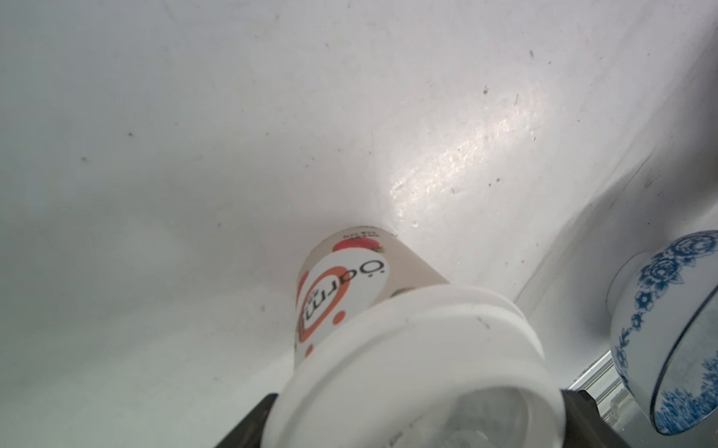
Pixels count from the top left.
point 519,235 camera range (metres):
0.154
point 279,307/point 374,28 closer to camera:
point 374,28
deeper of point 194,356 and point 19,278:
point 194,356
point 232,323 distance from point 374,28 (metres):
0.105
depth reading for point 232,323 (metres):
0.127
distance from point 499,215 to point 19,278 (metres):
0.160
